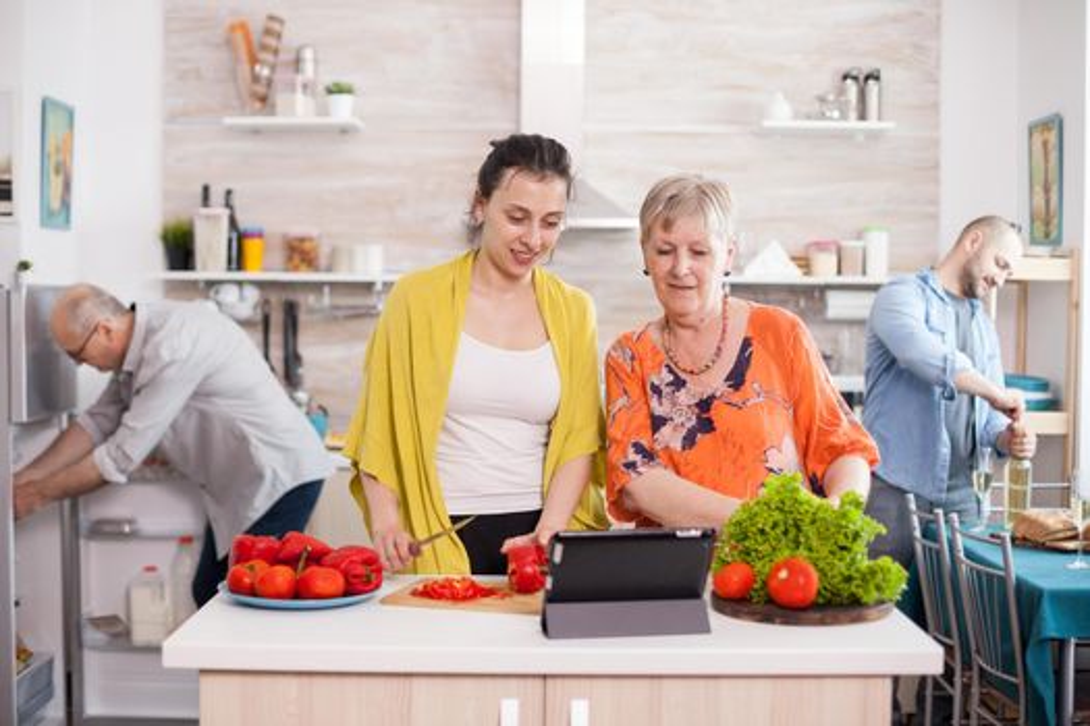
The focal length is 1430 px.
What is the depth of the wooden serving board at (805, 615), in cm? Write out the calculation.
Edge pixels: (712, 609), (886, 616)
Actual size ≈ 25.5 cm
Size in the image = √((886 − 712)² + (616 − 609)²) = 174 px
Distance from the camera = focal length × actual size / size in the image = 1430 × 25.5 / 174 = 209.6 cm
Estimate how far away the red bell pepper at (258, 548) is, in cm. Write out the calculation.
Edge pixels: (230, 550), (279, 548)
Actual size ≈ 7.7 cm
Size in the image = √((279 − 230)² + (550 − 548)²) = 49 px
Distance from the camera = focal length × actual size / size in the image = 1430 × 7.7 / 49 = 224.7 cm
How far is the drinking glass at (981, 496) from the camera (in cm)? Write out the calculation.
Edge pixels: (984, 459), (983, 526)
Actual size ≈ 17.9 cm
Size in the image = √((984 − 983)² + (526 − 459)²) = 67 px
Distance from the camera = focal length × actual size / size in the image = 1430 × 17.9 / 67 = 382.0 cm
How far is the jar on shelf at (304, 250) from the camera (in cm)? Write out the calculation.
Edge pixels: (303, 233), (303, 272)
Actual size ≈ 14.0 cm
Size in the image = 272 − 233 = 39 px
Distance from the camera = focal length × actual size / size in the image = 1430 × 14.0 / 39 = 513.3 cm
